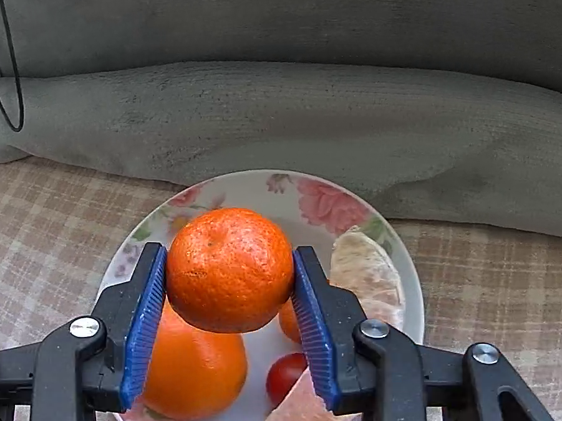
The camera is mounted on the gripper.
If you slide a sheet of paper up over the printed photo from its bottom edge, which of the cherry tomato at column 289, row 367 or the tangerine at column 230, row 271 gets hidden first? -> The cherry tomato.
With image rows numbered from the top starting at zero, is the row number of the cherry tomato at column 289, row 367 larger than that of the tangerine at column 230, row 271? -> Yes.
